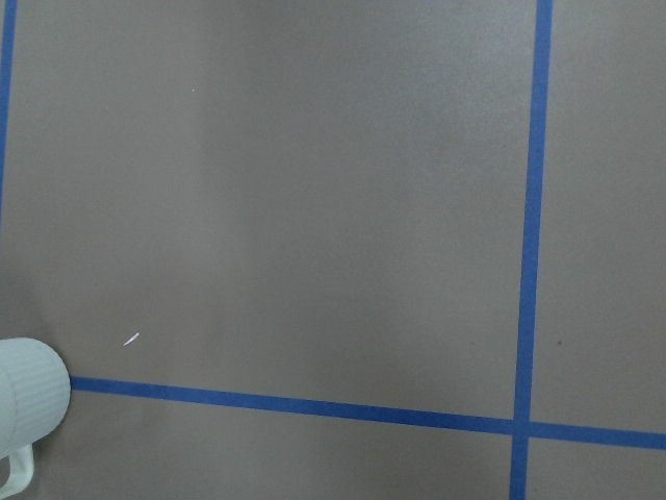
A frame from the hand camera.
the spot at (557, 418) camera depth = 30.8 cm.
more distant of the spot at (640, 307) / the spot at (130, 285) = The spot at (130, 285).
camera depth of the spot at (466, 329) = 31.8 cm.
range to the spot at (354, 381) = 32.7 cm.
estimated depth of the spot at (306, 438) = 33.0 cm.
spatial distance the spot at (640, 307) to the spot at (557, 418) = 8.8 cm.
